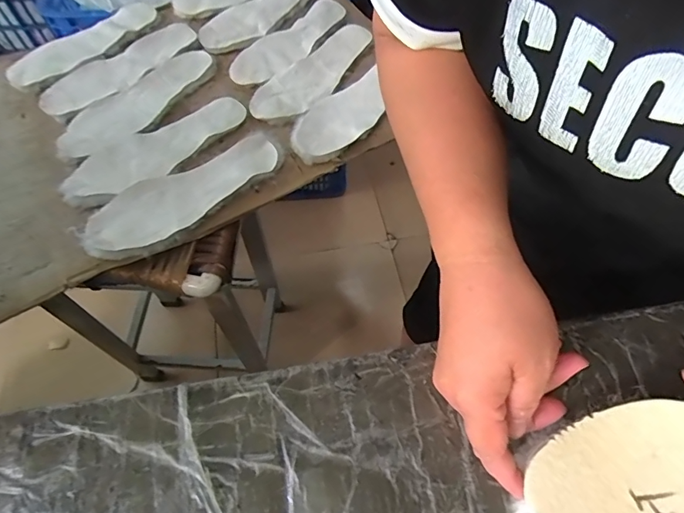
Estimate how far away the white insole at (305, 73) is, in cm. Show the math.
Edge pixels: (255, 117), (371, 34)
Actual size ≈ 22.9 cm
Size in pixels = √((371 − 255)² + (117 − 34)²) = 143 px
Focal length ≈ 440 px
Depth = focal length × actual size ÷ size in pixels = 440 × 22.9 ÷ 143 = 70.5 cm
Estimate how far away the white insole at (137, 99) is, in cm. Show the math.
Edge pixels: (58, 152), (214, 61)
Actual size ≈ 27.1 cm
Size in pixels = √((214 − 58)² + (152 − 61)²) = 181 px
Depth = focal length × actual size ÷ size in pixels = 440 × 27.1 ÷ 181 = 65.9 cm
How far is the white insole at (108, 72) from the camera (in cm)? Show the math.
Edge pixels: (42, 110), (192, 29)
Actual size ≈ 26.6 cm
Size in pixels = √((192 − 42)² + (110 − 29)²) = 170 px
Depth = focal length × actual size ÷ size in pixels = 440 × 26.6 ÷ 170 = 68.8 cm
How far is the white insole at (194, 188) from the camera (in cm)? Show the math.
Edge pixels: (84, 238), (279, 156)
Actual size ≈ 27.6 cm
Size in pixels = √((279 − 84)² + (238 − 156)²) = 212 px
Depth = focal length × actual size ÷ size in pixels = 440 × 27.6 ÷ 212 = 57.3 cm
